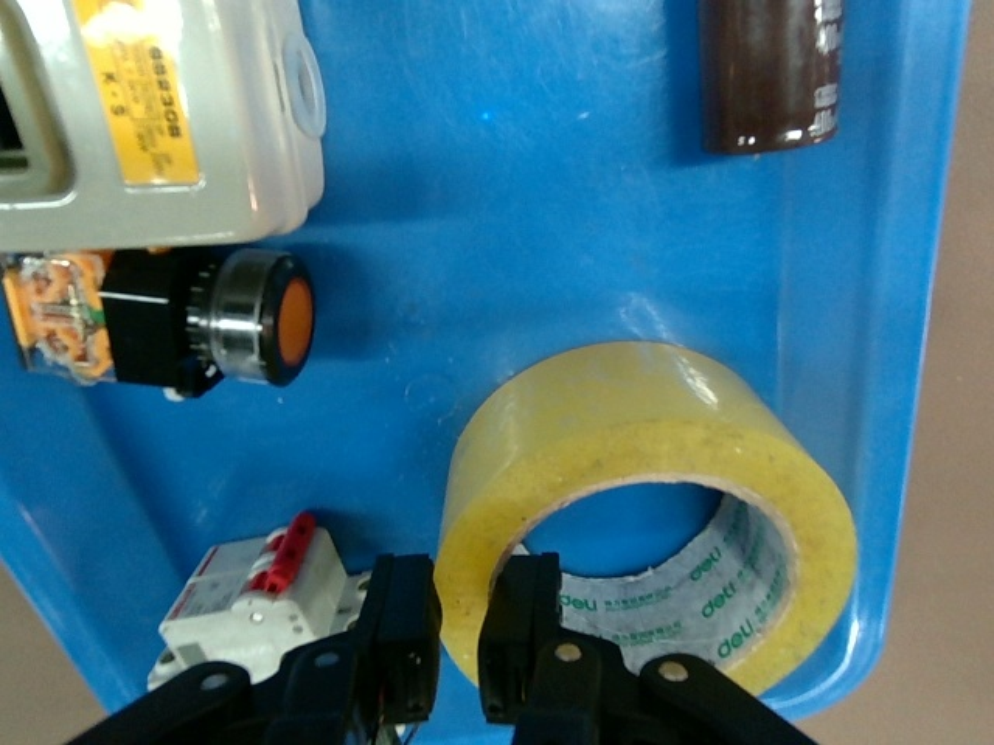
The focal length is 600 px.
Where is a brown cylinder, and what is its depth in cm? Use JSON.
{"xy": [772, 70], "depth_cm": 12.7}
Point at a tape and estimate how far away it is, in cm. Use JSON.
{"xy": [653, 416], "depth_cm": 12.9}
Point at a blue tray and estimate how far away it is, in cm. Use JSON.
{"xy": [513, 187], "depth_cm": 16.1}
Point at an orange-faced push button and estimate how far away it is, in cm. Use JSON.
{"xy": [233, 317], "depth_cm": 14.4}
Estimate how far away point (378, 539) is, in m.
0.212
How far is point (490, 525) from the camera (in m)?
0.136
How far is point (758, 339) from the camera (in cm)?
18.0
